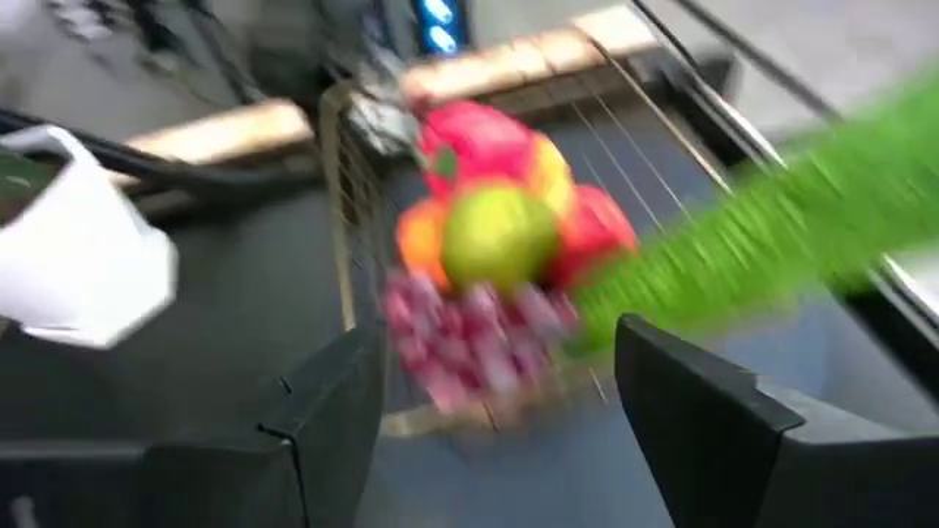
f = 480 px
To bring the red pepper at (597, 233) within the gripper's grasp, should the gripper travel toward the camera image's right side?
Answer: Yes
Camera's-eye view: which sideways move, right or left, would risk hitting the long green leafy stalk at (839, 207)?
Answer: Right
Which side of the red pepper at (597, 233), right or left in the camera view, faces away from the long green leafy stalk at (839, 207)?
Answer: Left
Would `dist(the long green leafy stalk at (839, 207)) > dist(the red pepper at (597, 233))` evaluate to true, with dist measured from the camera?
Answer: No
